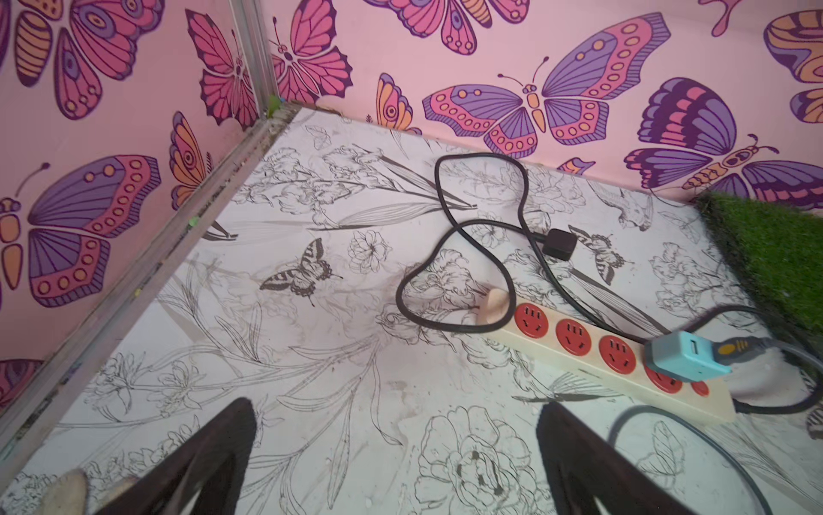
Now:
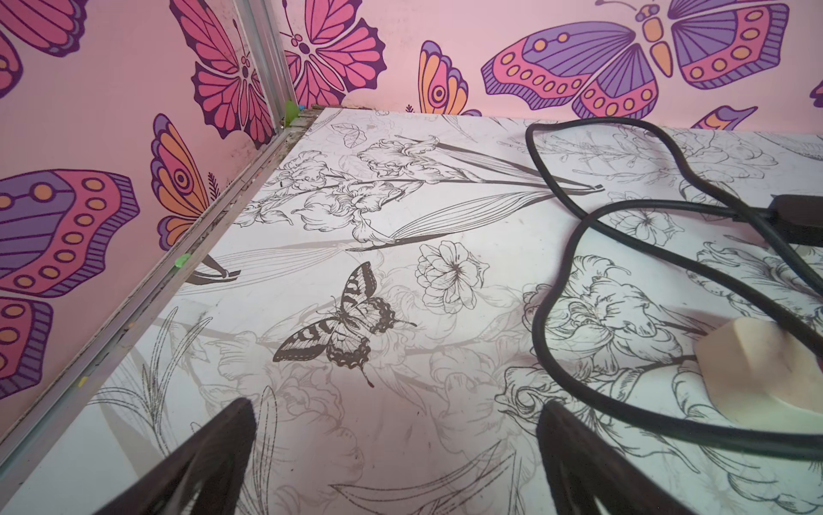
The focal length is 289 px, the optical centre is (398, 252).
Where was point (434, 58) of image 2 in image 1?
[388, 86]
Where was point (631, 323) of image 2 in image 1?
[456, 288]
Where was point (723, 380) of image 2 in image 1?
[481, 316]
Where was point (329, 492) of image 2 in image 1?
[287, 349]
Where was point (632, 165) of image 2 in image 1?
[501, 193]
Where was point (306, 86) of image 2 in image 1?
[288, 84]
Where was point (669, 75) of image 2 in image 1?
[543, 131]
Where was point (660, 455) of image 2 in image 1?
[443, 345]
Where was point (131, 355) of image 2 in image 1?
[173, 278]
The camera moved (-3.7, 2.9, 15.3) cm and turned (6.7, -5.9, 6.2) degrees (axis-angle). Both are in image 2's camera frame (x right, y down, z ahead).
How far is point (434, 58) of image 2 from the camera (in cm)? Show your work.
Same point in image 1: (388, 86)
Lens distortion: small, but non-square pixels can throw off triangulation
Depth by eye ≈ 38.2 cm
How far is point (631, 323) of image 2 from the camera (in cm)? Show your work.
Same point in image 1: (456, 288)
Lens distortion: small
With the camera's turn undone = (456, 288) rotated by (-6.7, 5.9, -6.2) degrees = (495, 316)
Shift in x = 495 - 631 = -136 px
Pixels from centre = 495 - 398 = 97 px
Depth = (focal length · move right - pixels from centre · move ahead) / shift = (289 · (-3.7) - 97 · 15.3) / (-136) = (-1069.3 - 1484.1) / (-136) = -2553.4 / (-136) = 18.8 cm
